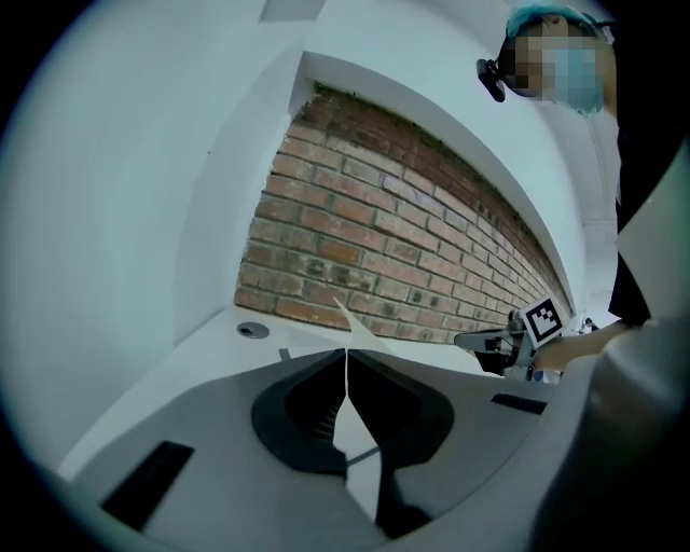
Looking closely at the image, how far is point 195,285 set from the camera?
0.743 feet

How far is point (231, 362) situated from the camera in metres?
0.20

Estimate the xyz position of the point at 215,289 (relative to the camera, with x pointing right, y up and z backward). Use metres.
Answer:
(-0.276, -0.033, -0.291)

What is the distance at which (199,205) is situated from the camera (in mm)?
190

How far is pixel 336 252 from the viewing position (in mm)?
420

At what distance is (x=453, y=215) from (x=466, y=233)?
0.306 feet

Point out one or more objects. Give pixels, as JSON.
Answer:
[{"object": "page", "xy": [352, 322]}]

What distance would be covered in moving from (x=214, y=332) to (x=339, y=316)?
300 millimetres

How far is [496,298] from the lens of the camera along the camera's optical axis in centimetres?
61.5

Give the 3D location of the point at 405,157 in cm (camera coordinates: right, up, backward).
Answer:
(19.0, 36.6, -43.3)

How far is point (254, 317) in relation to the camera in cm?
35.9

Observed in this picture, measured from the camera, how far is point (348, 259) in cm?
42.9

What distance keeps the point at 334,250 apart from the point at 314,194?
155 millimetres

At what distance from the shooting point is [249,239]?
1.206 feet

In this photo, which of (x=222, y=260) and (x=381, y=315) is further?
(x=381, y=315)

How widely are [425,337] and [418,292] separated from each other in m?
0.18

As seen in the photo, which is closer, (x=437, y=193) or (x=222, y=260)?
(x=222, y=260)

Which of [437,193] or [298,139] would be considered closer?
[298,139]
